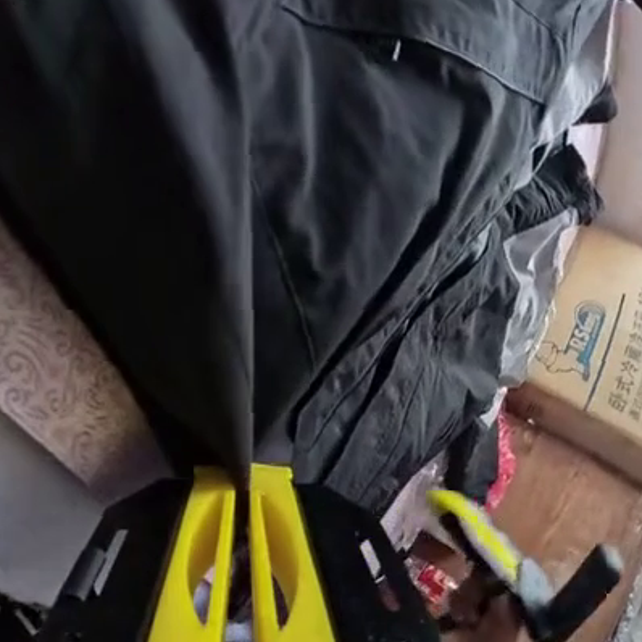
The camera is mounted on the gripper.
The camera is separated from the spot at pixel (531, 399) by 1.33 m.
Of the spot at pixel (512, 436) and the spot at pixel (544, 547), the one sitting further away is the spot at pixel (512, 436).
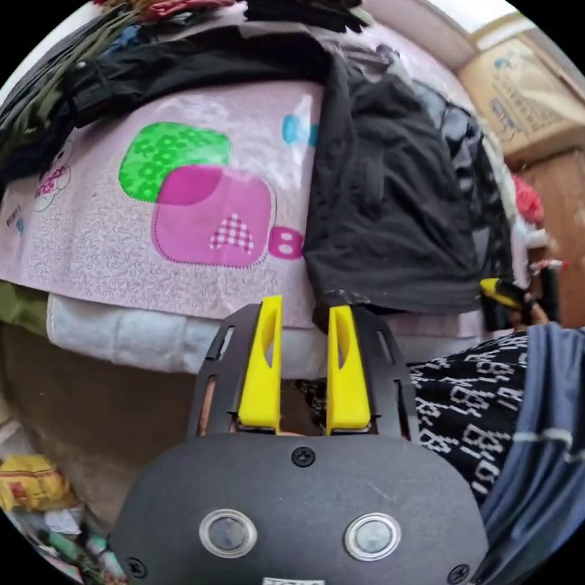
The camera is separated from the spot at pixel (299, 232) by 0.25 m.
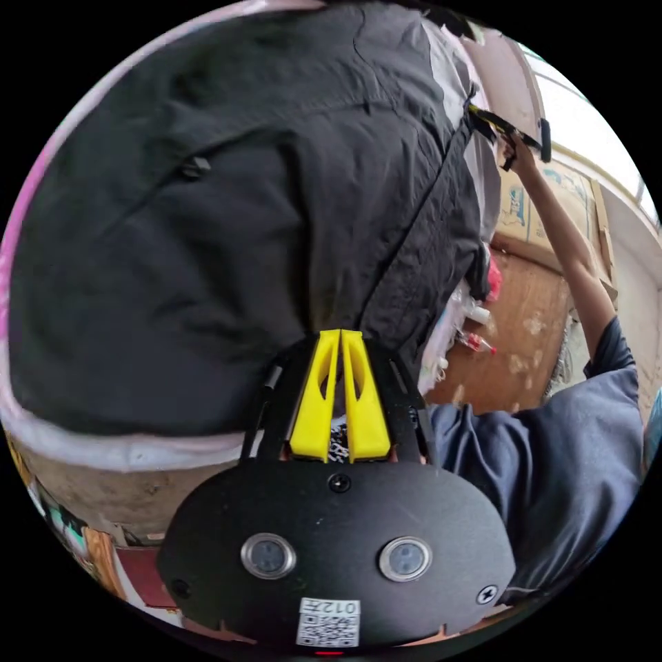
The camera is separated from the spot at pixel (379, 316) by 0.24 m.
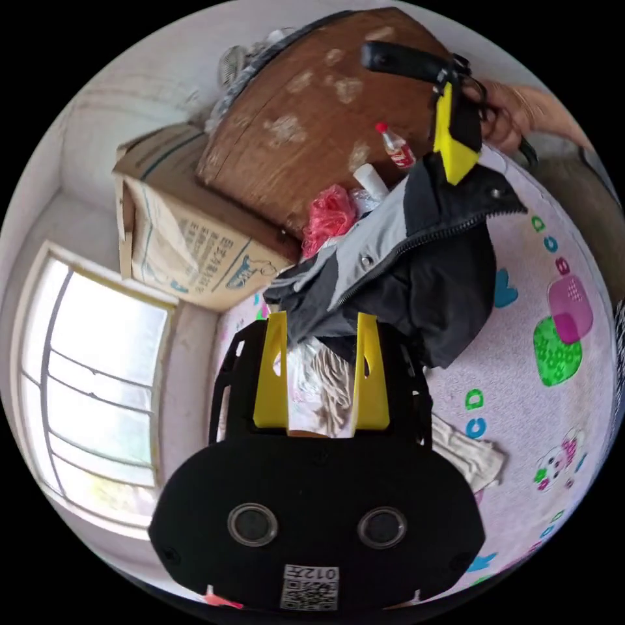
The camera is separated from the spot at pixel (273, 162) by 0.51 m.
